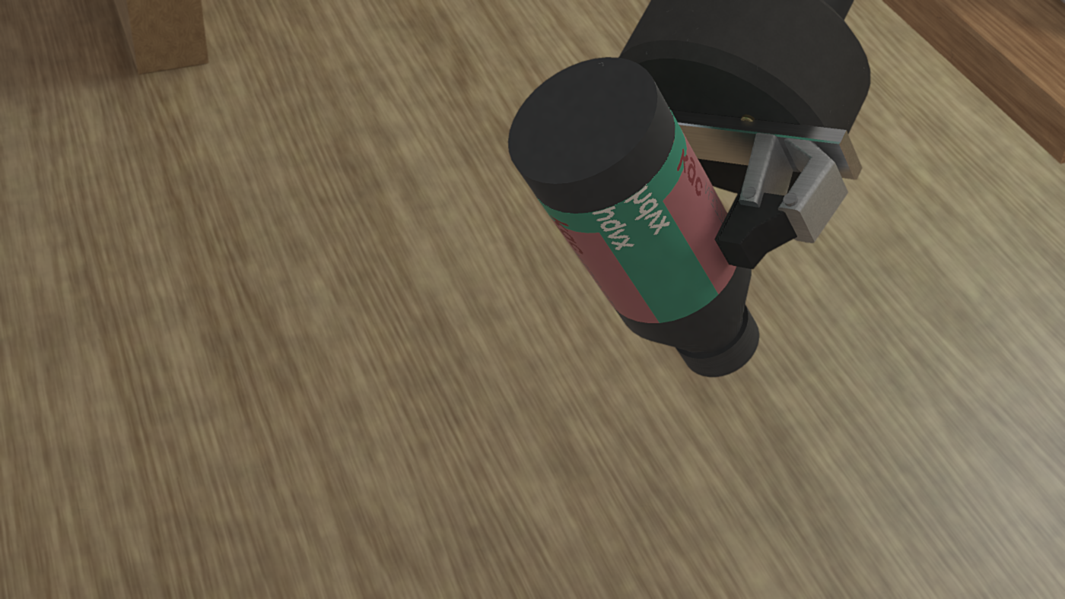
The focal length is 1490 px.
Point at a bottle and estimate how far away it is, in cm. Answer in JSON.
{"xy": [636, 209], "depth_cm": 45.6}
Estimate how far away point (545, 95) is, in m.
0.47
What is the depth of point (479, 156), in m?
2.29
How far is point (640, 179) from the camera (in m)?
0.45
